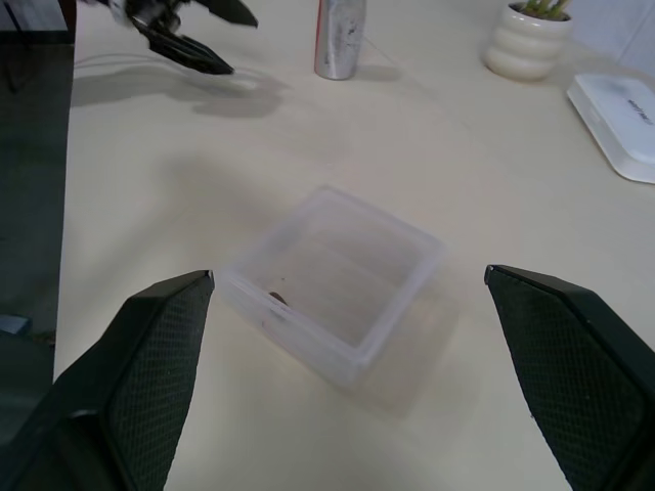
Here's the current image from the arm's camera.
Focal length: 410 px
Input: How far back from the lens is the spot at pixel (636, 409)?
A) 2 inches B) 1 inch
Output: A
Input: Is it the spot at pixel (101, 415) or the spot at pixel (361, 467) that's farther from the camera?
A) the spot at pixel (101, 415) B) the spot at pixel (361, 467)
Output: B
Input: depth from camera for the spot at pixel (390, 94)
A) 31 inches B) 18 inches C) 6 inches D) 10 inches
Output: B
Input: Which is nearer in depth, the spot at pixel (134, 378) or the spot at pixel (340, 166)?
A) the spot at pixel (340, 166) B) the spot at pixel (134, 378)
Output: B
Input: Compute the depth of the spot at pixel (330, 59) in camera coordinates.
A) 59 inches B) 32 inches C) 17 inches D) 10 inches
Output: C
Input: I need the actual distance from the spot at pixel (101, 415) to the spot at pixel (340, 166), not the on-screen one.
A) 12 inches B) 7 inches C) 4 inches
Output: A
Input: Estimate how far the spot at pixel (636, 409) lies from the spot at pixel (390, 94) in the physical scene.
A) 6 inches B) 17 inches C) 3 inches D) 10 inches
Output: B
